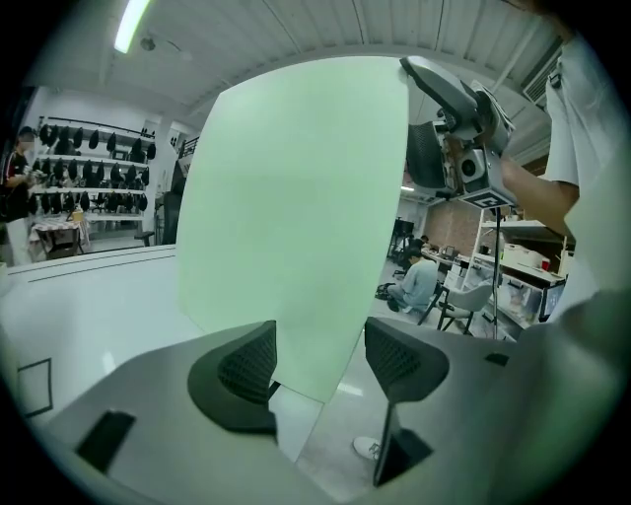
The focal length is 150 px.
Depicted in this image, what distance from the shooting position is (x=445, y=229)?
3701mm

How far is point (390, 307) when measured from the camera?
189.8cm

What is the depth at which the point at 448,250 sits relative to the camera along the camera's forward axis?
2.874m

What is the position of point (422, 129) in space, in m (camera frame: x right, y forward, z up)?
(0.097, 0.098, 0.110)

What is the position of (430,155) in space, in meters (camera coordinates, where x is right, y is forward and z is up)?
(0.112, 0.112, 0.093)

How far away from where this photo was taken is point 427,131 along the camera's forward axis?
0.319 ft

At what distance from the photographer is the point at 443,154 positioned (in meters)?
0.108

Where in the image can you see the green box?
(295,217)

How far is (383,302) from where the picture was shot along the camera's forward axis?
2.059 meters

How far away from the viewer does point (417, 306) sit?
66.80 inches

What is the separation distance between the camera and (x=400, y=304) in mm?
1917
